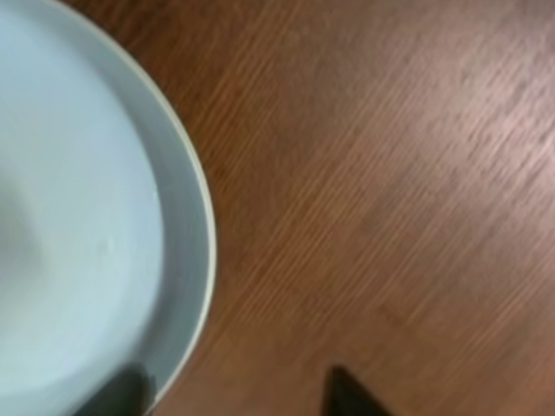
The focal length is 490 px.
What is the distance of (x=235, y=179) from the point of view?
183 millimetres

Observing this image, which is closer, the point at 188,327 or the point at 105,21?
the point at 105,21

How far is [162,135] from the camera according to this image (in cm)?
17.0

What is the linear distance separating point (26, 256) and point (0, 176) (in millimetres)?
32

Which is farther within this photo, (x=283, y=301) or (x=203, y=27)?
(x=283, y=301)

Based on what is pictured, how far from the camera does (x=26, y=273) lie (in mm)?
178

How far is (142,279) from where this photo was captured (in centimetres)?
18.8

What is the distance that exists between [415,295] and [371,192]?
0.051 m

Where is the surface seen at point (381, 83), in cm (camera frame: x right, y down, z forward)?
(3.8, -4.5, 18.3)

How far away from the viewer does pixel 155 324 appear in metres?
0.193

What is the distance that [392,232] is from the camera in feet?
0.661

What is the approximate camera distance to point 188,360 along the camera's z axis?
20.2 centimetres

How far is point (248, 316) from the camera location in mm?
201

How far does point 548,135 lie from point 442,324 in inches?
3.46

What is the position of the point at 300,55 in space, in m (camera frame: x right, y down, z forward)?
(0.008, -0.054, 0.175)

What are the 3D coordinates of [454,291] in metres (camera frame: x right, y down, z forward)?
(0.074, 0.035, 0.215)

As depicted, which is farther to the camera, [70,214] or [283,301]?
[283,301]

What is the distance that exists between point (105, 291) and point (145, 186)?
0.149ft

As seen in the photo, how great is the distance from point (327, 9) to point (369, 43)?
0.064 ft

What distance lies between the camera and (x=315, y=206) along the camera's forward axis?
0.192 meters

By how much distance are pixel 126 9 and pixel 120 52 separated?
15 mm
